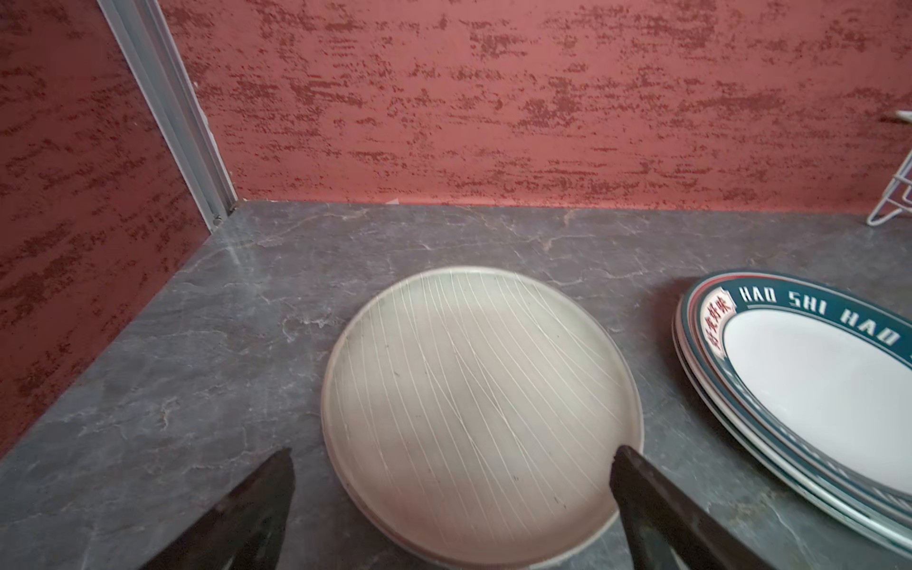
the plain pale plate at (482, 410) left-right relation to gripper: right
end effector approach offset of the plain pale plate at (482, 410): 9.5 centimeters
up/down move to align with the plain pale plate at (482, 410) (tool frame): down 8.0 centimeters
